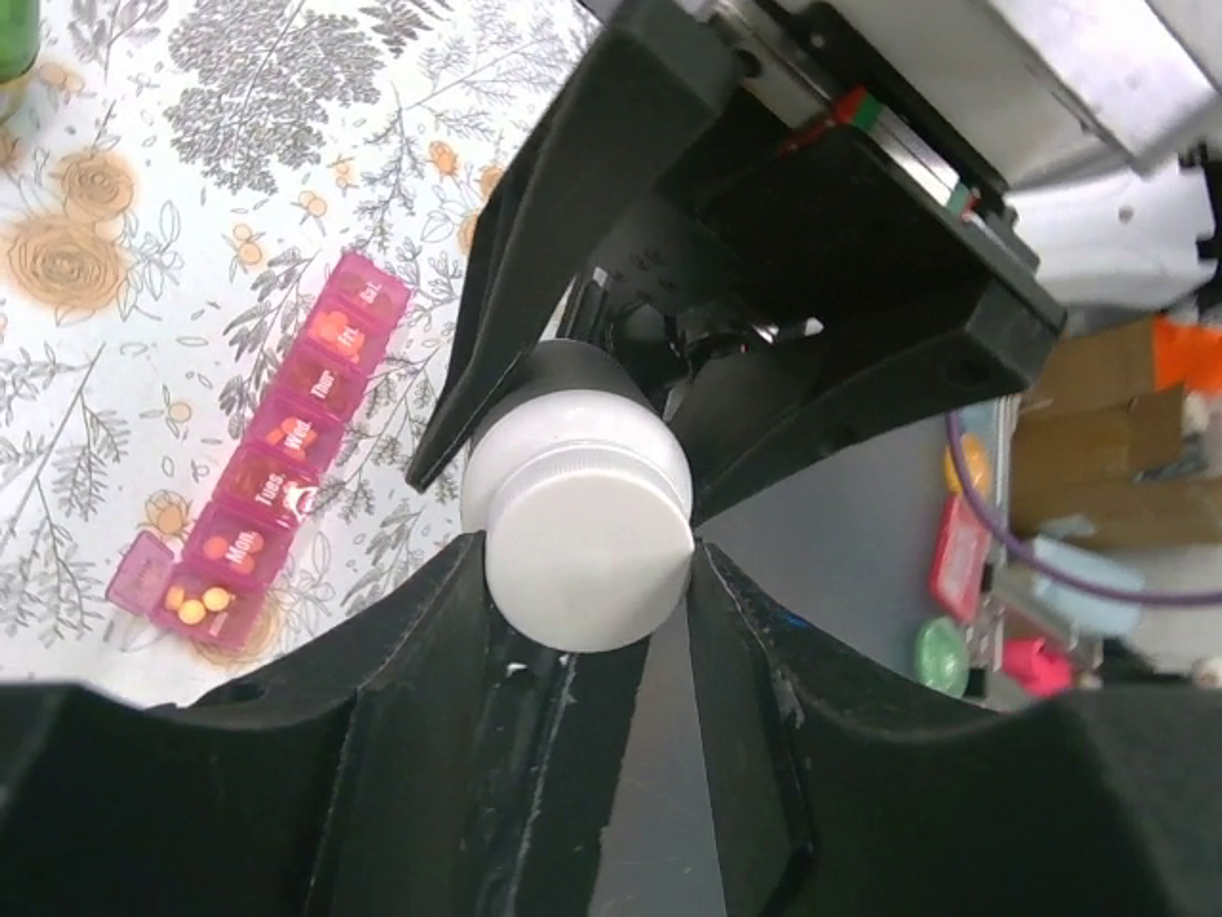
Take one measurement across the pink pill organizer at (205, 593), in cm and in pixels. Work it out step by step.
Actual size ~ 19.6 cm
Opposite edges: (170, 629), (351, 254)
Apparent size = sqrt((351 - 170)**2 + (629 - 254)**2) = 416 px
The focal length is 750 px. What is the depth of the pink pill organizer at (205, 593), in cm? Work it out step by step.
Distance = focal length * actual size / apparent size = 750 * 19.6 / 416 = 35.3 cm
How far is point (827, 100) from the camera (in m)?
0.126
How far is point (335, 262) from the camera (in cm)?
39.8
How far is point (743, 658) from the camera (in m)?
0.093
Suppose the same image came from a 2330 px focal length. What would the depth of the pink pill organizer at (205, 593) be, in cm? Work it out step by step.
Distance = focal length * actual size / apparent size = 2330 * 19.6 / 416 = 109.8 cm
